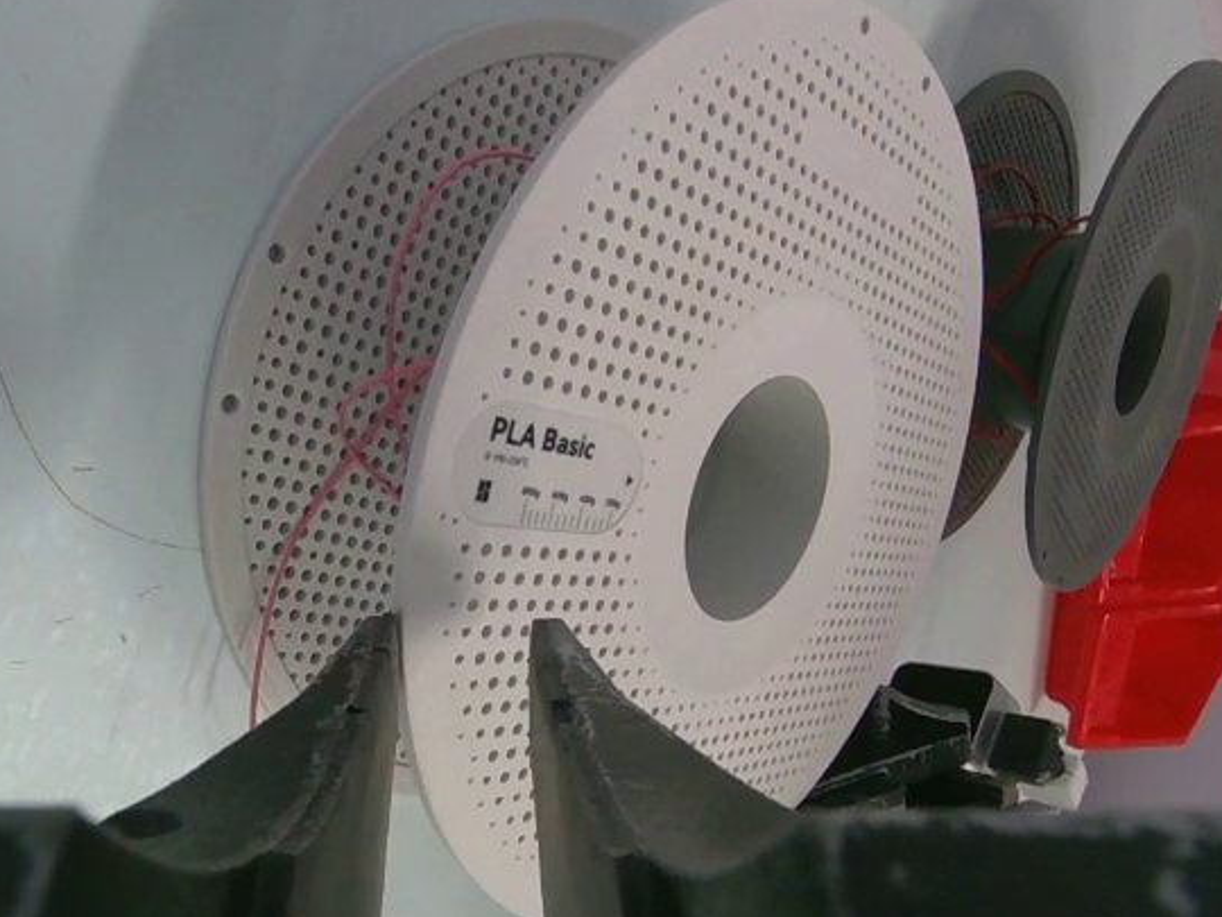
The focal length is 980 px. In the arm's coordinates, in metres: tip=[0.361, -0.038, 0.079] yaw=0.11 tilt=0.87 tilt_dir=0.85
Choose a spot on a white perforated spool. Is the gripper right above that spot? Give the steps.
White perforated spool: pixel (732, 252)
Going straight down, the gripper lands at: (440, 625)
Offset right in the picture: about 0.069 m
Offset up in the picture: about 0.054 m
Picture right, in the arm's axes = (cos(yaw), sin(yaw)) = (cos(0.11), sin(0.11)) = (0.994, 0.110)
Picture up, in the arm's axes = (-sin(yaw), cos(yaw)) = (-0.110, 0.994)
Move = offset right * picture right + offset up * picture up = 0.069 * (0.994, 0.110) + 0.054 * (-0.110, 0.994) = (0.063, 0.061) m
Goal = tip + move = (0.361, -0.038) + (0.063, 0.061) = (0.424, 0.023) m
Distance to move = sqrt(0.063^2 + 0.061^2) = 0.088 m
Lined up (within 0.02 m)? 0.088 >= 0.02, so no
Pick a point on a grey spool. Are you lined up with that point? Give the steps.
Grey spool: pixel (1017, 127)
Going straight down, the gripper lands at: (440, 625)
Offset right in the picture: about 0.351 m
Offset up in the picture: about 0.087 m
Picture right, in the arm's axes = (cos(yaw), sin(yaw)) = (cos(0.11), sin(0.11)) = (0.994, 0.110)
Picture up, in the arm's axes = (-sin(yaw), cos(yaw)) = (-0.110, 0.994)
Move = offset right * picture right + offset up * picture up = 0.351 * (0.994, 0.110) + 0.087 * (-0.110, 0.994) = (0.339, 0.125) m
Goal = tip + move = (0.361, -0.038) + (0.339, 0.125) = (0.700, 0.087) m
Distance to move = sqrt(0.339^2 + 0.125^2) = 0.361 m
Lined up (within 0.02 m)? 0.361 >= 0.02, so no
